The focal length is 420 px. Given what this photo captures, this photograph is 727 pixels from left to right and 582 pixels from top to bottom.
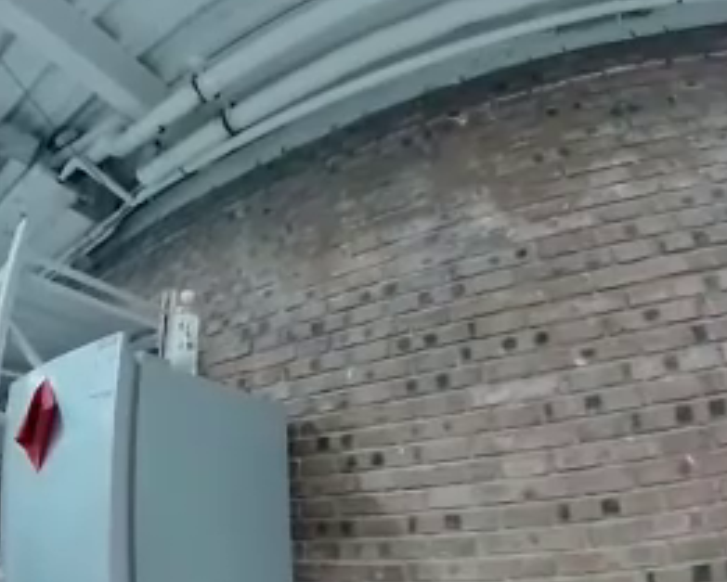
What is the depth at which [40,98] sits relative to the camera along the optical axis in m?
1.651

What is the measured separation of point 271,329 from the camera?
1335 millimetres

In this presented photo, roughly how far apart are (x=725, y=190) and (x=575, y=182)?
0.392 m

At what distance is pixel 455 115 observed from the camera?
1.366 metres

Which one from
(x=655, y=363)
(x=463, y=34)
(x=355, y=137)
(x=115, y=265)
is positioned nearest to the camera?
(x=655, y=363)

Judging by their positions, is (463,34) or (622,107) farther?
(463,34)

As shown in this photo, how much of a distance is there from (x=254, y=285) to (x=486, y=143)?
2.862 ft

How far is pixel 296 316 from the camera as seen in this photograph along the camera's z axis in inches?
51.51

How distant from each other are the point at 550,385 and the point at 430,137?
2.874 ft

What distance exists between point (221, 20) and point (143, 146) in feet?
1.901

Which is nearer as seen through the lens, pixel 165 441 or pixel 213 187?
pixel 165 441

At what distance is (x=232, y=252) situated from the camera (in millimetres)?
1579

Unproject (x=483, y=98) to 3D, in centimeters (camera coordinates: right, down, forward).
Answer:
(38.1, -63.7, 134.7)

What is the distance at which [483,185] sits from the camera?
1.205 m

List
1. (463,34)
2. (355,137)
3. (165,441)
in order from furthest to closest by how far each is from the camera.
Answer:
(355,137), (463,34), (165,441)

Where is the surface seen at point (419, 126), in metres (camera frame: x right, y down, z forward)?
(0.182, -0.553, 1.415)

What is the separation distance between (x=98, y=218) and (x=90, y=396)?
1.559 m

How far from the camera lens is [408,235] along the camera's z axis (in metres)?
1.245

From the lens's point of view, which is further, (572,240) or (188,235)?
(188,235)

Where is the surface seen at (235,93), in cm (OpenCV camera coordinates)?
(-45.4, -72.6, 149.1)

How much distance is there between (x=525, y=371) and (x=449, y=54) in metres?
0.989

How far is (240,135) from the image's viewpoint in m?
1.509

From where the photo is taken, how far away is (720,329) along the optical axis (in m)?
0.776
